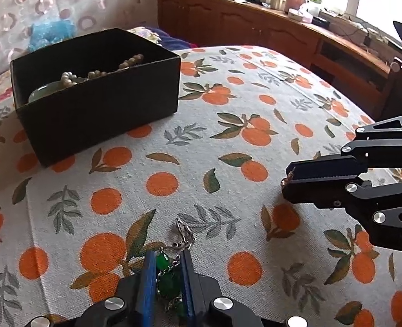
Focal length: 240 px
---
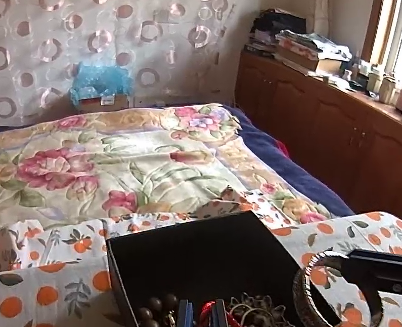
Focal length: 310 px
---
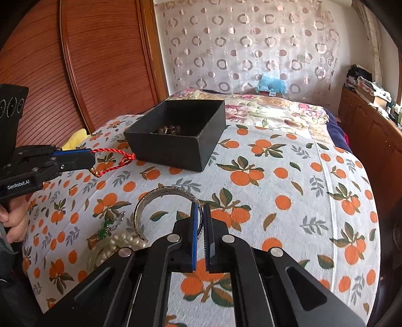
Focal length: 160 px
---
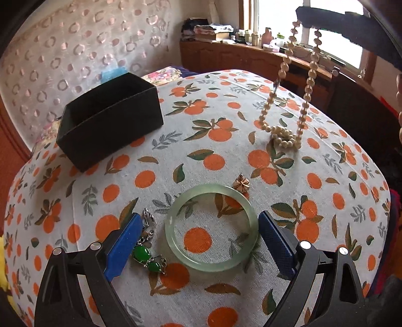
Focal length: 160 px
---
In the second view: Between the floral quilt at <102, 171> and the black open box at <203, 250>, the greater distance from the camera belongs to the floral quilt.
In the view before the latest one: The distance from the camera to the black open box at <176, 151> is 0.20 metres.
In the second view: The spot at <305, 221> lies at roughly 0.83 metres from the camera.
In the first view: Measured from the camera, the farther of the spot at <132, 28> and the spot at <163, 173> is the spot at <132, 28>.
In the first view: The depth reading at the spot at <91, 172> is 0.16 metres.
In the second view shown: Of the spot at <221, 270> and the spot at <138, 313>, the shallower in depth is the spot at <138, 313>.
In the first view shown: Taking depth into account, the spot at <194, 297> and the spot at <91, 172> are 0.12 metres apart.
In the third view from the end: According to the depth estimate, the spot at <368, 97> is 1.51 metres from the camera.
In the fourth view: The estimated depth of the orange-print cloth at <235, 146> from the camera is 0.17 metres.
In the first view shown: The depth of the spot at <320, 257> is 0.14 metres.
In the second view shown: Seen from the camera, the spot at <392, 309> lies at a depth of 0.25 metres.
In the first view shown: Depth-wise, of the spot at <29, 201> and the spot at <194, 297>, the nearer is the spot at <194, 297>.
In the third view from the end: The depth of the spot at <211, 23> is 1.95 metres.
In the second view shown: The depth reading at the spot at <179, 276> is 0.25 metres.
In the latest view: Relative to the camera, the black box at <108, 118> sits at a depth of 0.14 metres.
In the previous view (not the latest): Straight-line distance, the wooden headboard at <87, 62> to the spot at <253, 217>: 1.12 metres.
